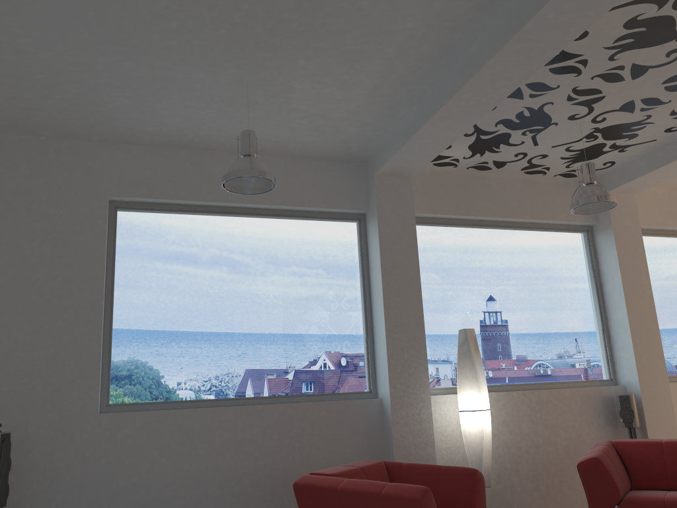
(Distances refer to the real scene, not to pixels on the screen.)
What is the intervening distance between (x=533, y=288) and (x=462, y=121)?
8.12ft

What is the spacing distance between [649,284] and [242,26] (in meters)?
5.19

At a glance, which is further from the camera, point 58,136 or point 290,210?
point 290,210

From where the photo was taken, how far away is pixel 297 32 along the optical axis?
148 inches

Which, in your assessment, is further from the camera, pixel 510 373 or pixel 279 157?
pixel 510 373

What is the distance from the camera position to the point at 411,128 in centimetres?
491

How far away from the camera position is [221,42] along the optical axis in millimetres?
3815

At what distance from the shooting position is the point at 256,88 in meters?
4.40

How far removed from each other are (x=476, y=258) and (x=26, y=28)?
4.50 m

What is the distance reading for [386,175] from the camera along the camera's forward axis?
5711 millimetres

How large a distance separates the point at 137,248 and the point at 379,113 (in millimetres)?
2389

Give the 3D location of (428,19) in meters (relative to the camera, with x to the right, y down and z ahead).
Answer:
(0.56, -1.47, 3.69)

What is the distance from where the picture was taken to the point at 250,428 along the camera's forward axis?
4.94m

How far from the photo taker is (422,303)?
19.3ft

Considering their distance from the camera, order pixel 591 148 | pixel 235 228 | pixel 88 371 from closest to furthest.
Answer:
pixel 88 371 → pixel 235 228 → pixel 591 148

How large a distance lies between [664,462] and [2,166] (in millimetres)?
5969

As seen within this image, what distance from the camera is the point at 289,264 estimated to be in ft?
18.2

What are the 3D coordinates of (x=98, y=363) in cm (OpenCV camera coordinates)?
(-192, 88, 469)

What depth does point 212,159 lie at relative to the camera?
5.41 meters

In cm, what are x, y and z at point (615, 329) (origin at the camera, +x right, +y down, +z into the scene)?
(302, 83, 639)

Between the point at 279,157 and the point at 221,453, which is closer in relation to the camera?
the point at 221,453

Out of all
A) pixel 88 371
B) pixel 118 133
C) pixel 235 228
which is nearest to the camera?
pixel 88 371

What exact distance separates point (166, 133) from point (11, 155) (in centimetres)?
126
